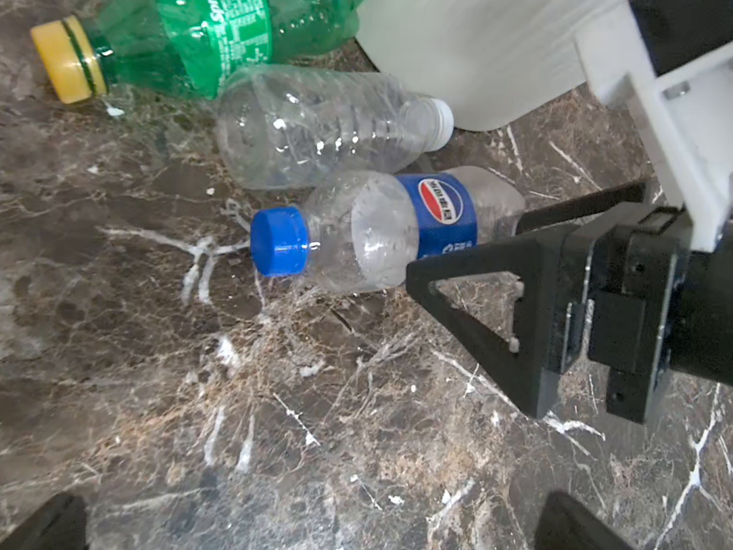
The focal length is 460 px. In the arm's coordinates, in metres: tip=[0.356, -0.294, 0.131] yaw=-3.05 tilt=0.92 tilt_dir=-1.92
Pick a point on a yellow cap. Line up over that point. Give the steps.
Yellow cap: pixel (63, 47)
Where the gripper would land: (165, 479)
Offset right in the image ≈ -0.064 m
Offset up in the image ≈ 0.157 m
Image right, in the arm's axes = (cos(yaw), sin(yaw)) = (cos(-3.05), sin(-3.05)) = (-0.996, -0.091)
Image up, in the arm's axes = (-sin(yaw), cos(yaw)) = (0.091, -0.996)
Move = offset right * image right + offset up * image up = -0.064 * (-0.996, -0.091) + 0.157 * (0.091, -0.996) = (0.078, -0.151) m
New position = tip + move = (0.356, -0.294) + (0.078, -0.151) = (0.434, -0.445) m
Distance to move = sqrt(0.078^2 + (-0.151)^2) = 0.170 m
Already lined up (within 0.02 m)? 0.170 >= 0.02, so no
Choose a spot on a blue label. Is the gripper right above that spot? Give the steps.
Blue label: pixel (442, 201)
Where the gripper would land: (165, 479)
Offset right in the image ≈ 0.114 m
Offset up in the image ≈ 0.121 m
Image right, in the arm's axes = (cos(yaw), sin(yaw)) = (cos(-3.05), sin(-3.05)) = (-0.996, -0.091)
Image up, in the arm's axes = (-sin(yaw), cos(yaw)) = (0.091, -0.996)
Move = offset right * image right + offset up * image up = 0.114 * (-0.996, -0.091) + 0.121 * (0.091, -0.996) = (-0.103, -0.131) m
New position = tip + move = (0.356, -0.294) + (-0.103, -0.131) = (0.253, -0.425) m
Distance to move = sqrt((-0.103)^2 + (-0.131)^2) = 0.167 m
Lined up (within 0.02 m)? 0.167 >= 0.02, so no
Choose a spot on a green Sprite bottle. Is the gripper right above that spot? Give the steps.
Green Sprite bottle: pixel (226, 1)
Where the gripper would land: (165, 479)
Offset right in the image ≈ -0.006 m (measured parallel to the ground, though from here the point appears right of the landing spot)
Offset up in the image ≈ 0.181 m
Image right, in the arm's axes = (cos(yaw), sin(yaw)) = (cos(-3.05), sin(-3.05)) = (-0.996, -0.091)
Image up, in the arm's axes = (-sin(yaw), cos(yaw)) = (0.091, -0.996)
Move = offset right * image right + offset up * image up = -0.006 * (-0.996, -0.091) + 0.181 * (0.091, -0.996) = (0.022, -0.180) m
New position = tip + move = (0.356, -0.294) + (0.022, -0.180) = (0.378, -0.474) m
Distance to move = sqrt(0.022^2 + (-0.180)^2) = 0.181 m
Lined up (within 0.02 m)? 0.181 >= 0.02, so no
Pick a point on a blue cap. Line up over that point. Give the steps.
Blue cap: pixel (280, 233)
Where the gripper would land: (165, 479)
Offset right in the image ≈ 0.031 m
Offset up in the image ≈ 0.096 m
Image right, in the arm's axes = (cos(yaw), sin(yaw)) = (cos(-3.05), sin(-3.05)) = (-0.996, -0.091)
Image up, in the arm's axes = (-sin(yaw), cos(yaw)) = (0.091, -0.996)
Move = offset right * image right + offset up * image up = 0.031 * (-0.996, -0.091) + 0.096 * (0.091, -0.996) = (-0.022, -0.098) m
New position = tip + move = (0.356, -0.294) + (-0.022, -0.098) = (0.334, -0.392) m
Distance to move = sqrt((-0.022)^2 + (-0.098)^2) = 0.100 m
Already lined up (within 0.02 m)? 0.100 >= 0.02, so no
